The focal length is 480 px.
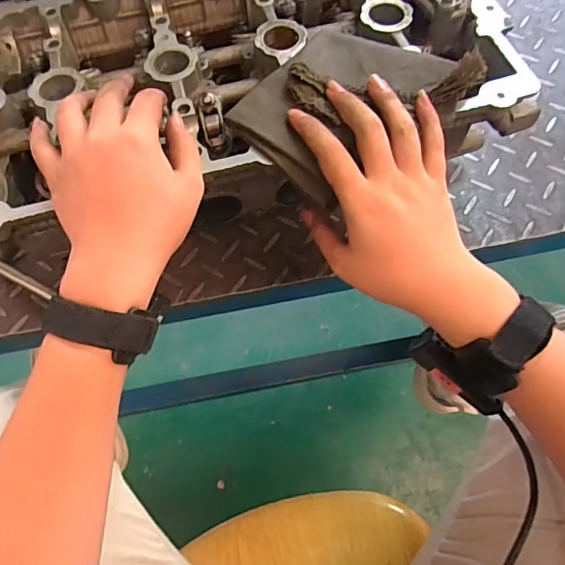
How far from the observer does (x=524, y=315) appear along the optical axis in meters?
0.301

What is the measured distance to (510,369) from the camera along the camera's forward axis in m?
0.290

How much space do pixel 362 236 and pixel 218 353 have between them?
0.770 meters

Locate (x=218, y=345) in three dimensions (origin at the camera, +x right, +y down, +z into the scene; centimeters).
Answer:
(-14.1, 13.7, 105.5)

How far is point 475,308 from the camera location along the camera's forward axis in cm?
30.5

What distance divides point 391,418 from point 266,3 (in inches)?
33.12

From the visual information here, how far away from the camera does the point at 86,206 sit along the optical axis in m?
0.283

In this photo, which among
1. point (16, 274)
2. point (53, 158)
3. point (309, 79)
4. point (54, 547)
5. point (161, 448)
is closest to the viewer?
point (54, 547)

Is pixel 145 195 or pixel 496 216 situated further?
pixel 496 216

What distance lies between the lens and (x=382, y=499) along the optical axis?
0.598 m

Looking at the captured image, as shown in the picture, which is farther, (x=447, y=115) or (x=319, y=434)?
(x=319, y=434)

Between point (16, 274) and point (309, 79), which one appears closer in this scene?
point (309, 79)

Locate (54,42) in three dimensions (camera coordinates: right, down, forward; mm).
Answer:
(-190, -200, 374)

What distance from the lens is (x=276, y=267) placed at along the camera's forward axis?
1.455 feet

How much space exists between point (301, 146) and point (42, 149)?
6.88 inches

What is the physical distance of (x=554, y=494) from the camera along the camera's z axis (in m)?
0.353

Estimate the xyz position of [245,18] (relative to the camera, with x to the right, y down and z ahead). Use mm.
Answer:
(-35, -251, 435)

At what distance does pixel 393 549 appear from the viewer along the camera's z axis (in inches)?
22.29

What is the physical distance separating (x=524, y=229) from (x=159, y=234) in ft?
1.131

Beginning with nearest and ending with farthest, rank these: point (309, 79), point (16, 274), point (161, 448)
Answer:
point (309, 79) < point (16, 274) < point (161, 448)

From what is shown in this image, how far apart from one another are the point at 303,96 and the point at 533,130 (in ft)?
0.969

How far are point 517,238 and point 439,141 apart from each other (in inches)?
6.88

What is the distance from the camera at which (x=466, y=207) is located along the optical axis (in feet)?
1.534
